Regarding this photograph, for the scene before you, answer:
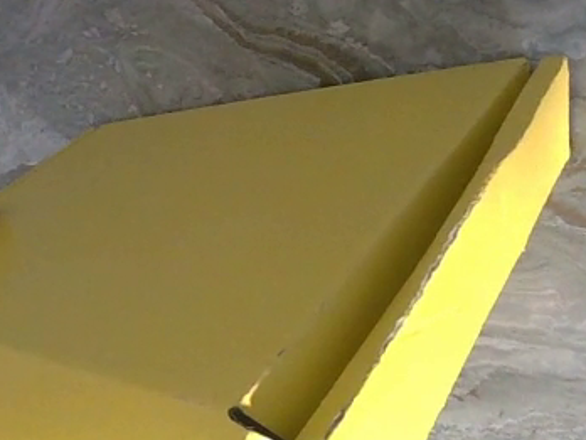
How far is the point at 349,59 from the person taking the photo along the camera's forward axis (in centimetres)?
21.5

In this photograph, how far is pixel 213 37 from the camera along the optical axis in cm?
24.2

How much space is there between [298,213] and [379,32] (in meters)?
0.084

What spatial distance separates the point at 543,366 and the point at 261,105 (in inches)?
5.09

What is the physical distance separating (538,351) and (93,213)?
5.99 inches

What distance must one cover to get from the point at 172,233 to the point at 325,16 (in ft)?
0.307

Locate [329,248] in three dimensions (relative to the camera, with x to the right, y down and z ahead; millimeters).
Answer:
(7, 6, 128)

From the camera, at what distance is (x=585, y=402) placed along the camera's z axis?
0.225m

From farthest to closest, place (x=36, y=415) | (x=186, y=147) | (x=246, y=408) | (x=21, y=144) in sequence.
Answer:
(x=21, y=144), (x=186, y=147), (x=36, y=415), (x=246, y=408)

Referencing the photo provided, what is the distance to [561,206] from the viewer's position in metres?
0.199

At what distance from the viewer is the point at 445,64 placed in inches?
7.81

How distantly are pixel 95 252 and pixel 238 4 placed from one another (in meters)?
0.107

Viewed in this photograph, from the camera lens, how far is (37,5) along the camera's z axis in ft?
0.950

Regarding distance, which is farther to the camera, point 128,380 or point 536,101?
point 536,101

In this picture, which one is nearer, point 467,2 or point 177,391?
point 177,391

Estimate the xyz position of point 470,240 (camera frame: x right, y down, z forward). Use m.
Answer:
(0.035, 0.004, 0.137)

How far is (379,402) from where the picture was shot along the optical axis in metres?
0.112

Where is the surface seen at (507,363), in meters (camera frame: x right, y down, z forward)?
(0.074, 0.050, 0.236)

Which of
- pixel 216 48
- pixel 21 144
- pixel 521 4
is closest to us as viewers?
pixel 521 4

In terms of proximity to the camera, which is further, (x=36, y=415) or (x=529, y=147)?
(x=529, y=147)

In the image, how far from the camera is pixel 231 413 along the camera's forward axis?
9.5 cm

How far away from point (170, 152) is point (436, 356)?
12.2 cm

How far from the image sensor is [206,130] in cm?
22.4
